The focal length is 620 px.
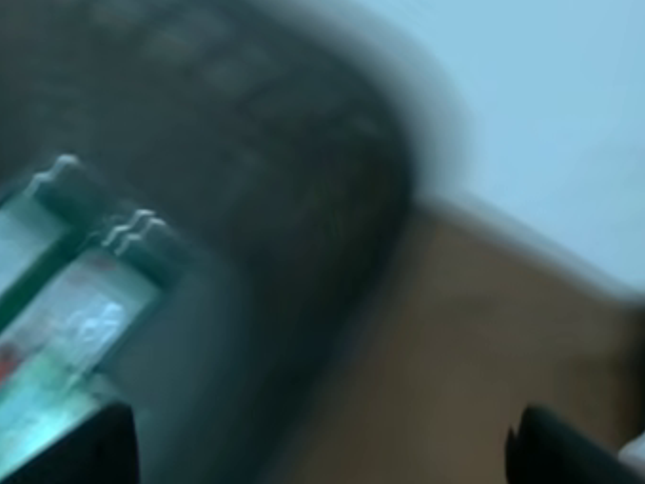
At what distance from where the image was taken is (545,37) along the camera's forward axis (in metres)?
0.447

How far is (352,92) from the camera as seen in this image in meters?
0.311

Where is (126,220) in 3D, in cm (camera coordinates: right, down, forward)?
(-15.8, -1.8, 49.5)

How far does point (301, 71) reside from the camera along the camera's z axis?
31.4 centimetres

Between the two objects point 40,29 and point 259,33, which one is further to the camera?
point 40,29

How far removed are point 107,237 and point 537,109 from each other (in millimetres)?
358

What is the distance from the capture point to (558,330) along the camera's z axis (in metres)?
0.616

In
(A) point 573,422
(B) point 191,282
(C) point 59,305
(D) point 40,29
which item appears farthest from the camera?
(A) point 573,422

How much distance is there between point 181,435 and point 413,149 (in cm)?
27.5

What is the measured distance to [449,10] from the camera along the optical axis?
461 mm

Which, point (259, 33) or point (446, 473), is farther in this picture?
point (446, 473)

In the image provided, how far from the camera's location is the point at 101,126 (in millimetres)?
413

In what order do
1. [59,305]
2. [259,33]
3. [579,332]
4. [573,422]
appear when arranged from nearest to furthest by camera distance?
[259,33] → [59,305] → [573,422] → [579,332]

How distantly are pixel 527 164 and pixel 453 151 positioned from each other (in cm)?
6.6

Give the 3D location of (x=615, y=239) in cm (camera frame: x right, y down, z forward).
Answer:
(26.8, -0.3, 56.7)

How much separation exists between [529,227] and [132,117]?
1.285 feet

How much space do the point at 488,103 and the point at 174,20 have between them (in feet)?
0.947

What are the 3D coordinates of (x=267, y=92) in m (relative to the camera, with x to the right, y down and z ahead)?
(-0.029, -0.079, 0.325)

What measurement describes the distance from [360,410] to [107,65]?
13.12 inches

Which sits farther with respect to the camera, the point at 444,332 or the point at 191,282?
the point at 444,332

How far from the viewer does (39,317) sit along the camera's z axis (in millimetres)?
440

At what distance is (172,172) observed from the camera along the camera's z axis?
1.376ft

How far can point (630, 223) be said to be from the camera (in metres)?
0.546
